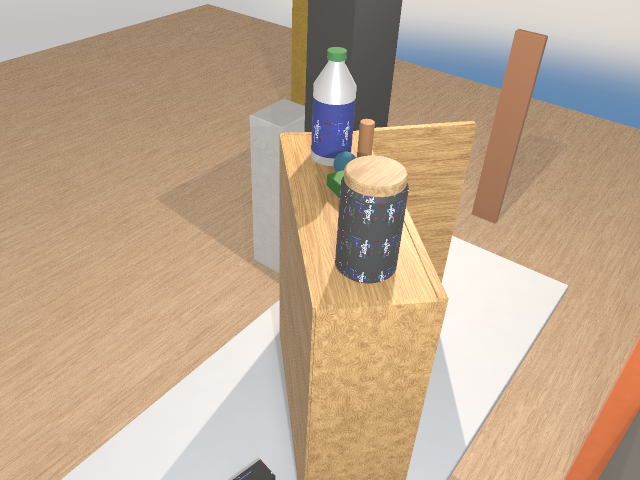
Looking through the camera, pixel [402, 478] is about 100.1 cm away.
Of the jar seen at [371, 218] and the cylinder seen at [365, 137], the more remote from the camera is the cylinder.
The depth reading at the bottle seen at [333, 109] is 94.2 cm.
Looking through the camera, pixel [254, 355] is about 133.9 cm away.
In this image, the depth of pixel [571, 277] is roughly 296.6 cm.
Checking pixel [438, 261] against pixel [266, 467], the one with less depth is pixel [266, 467].
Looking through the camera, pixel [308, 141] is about 107.2 cm away.
